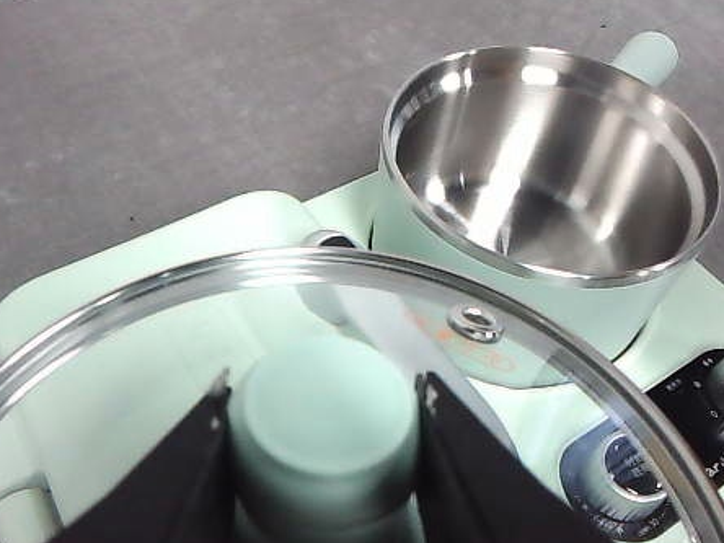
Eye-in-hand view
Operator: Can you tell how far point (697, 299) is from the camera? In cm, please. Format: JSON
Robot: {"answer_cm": 41.6}
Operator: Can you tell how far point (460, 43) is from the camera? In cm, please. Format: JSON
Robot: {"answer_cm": 63.6}
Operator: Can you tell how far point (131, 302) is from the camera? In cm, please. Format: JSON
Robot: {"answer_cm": 16.9}
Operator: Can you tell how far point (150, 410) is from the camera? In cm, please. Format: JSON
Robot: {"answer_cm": 17.7}
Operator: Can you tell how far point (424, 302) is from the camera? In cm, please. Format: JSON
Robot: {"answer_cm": 18.5}
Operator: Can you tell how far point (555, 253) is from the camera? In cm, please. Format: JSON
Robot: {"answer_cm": 42.1}
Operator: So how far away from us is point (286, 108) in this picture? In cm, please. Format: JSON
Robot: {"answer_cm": 56.5}
